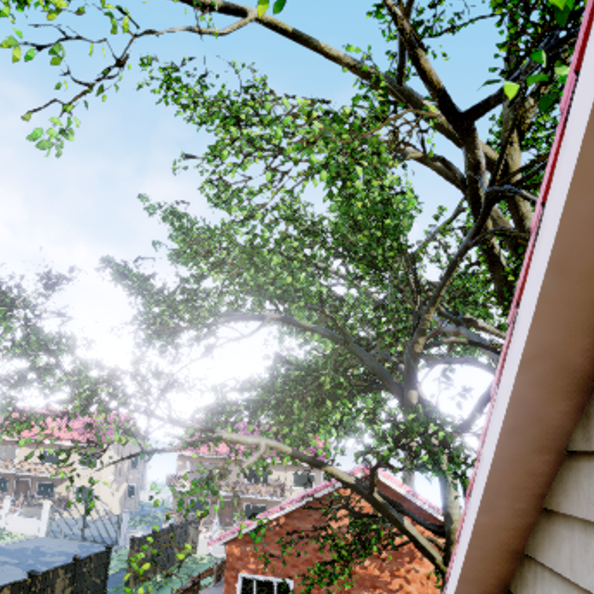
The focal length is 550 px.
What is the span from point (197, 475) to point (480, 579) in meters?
53.3

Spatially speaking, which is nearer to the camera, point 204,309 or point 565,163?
point 565,163

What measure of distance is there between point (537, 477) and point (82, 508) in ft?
176

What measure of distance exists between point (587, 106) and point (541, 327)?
0.75 metres

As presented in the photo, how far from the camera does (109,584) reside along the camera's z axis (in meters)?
26.6

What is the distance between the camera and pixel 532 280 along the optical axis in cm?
202

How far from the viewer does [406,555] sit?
742 inches

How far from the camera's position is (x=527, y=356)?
83.1 inches

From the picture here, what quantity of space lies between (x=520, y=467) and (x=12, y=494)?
2256 inches

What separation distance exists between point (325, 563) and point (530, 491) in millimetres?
10844

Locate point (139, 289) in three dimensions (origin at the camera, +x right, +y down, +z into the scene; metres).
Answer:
(-4.42, -0.18, 14.94)

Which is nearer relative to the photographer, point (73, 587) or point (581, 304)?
point (581, 304)

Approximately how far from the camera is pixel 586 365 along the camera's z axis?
2106mm

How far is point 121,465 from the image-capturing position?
5295cm

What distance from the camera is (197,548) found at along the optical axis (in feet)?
120

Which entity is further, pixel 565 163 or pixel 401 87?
pixel 401 87

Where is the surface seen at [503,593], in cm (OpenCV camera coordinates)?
(117, 172, 322)

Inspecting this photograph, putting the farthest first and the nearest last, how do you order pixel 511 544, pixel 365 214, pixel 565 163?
pixel 365 214 > pixel 511 544 > pixel 565 163

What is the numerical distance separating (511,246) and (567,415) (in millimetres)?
14618

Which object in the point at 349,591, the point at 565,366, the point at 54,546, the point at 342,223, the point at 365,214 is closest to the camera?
the point at 565,366

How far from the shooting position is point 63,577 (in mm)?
19596

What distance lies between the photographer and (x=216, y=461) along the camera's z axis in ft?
157

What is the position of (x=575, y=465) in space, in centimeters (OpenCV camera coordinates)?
(110, 68, 230)
